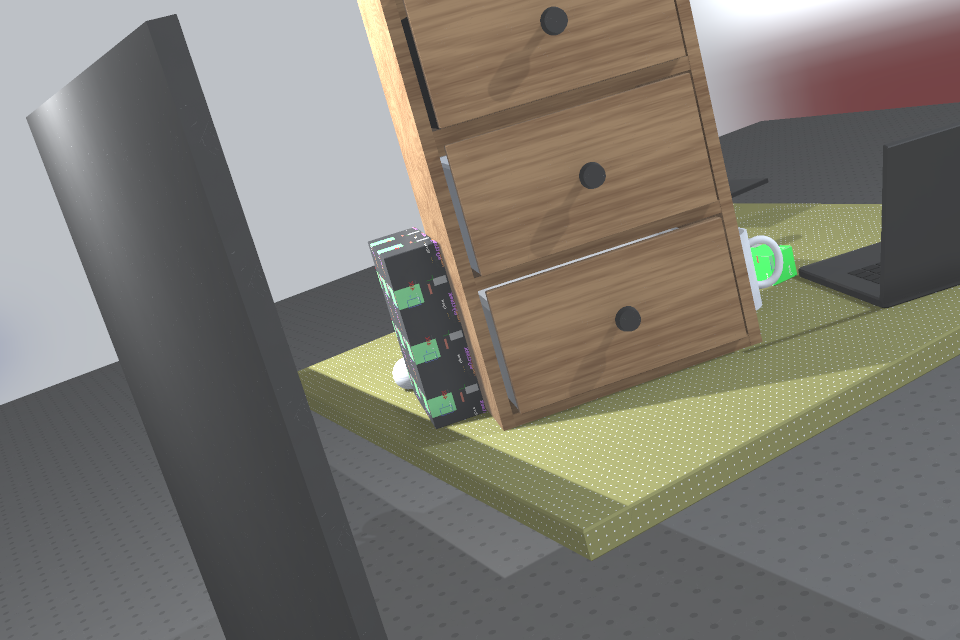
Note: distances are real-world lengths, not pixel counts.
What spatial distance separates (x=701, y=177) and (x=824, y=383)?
25.5cm

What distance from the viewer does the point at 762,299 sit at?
132.4 centimetres

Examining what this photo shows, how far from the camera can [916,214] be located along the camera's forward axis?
1110 millimetres

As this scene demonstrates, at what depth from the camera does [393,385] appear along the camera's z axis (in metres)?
1.405

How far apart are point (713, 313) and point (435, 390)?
0.323m

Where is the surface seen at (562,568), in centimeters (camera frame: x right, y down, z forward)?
(17.0, 51.2, 213.5)

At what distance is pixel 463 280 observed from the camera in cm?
108.9

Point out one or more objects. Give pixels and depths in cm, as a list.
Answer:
- box [427, 326]: 116.8 cm

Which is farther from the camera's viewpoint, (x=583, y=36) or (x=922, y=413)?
(x=922, y=413)

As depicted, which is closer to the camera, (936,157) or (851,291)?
(936,157)

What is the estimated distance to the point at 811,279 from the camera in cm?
133.5

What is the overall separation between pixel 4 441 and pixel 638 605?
3.436 metres

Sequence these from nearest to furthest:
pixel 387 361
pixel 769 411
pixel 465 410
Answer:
pixel 769 411 → pixel 465 410 → pixel 387 361

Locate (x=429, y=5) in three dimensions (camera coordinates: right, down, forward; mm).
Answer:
(-49, -308, 1015)

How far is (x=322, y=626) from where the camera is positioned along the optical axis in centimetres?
87.6

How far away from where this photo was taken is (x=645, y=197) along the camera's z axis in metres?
1.101

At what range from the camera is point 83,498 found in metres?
3.420

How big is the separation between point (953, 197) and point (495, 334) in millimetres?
512
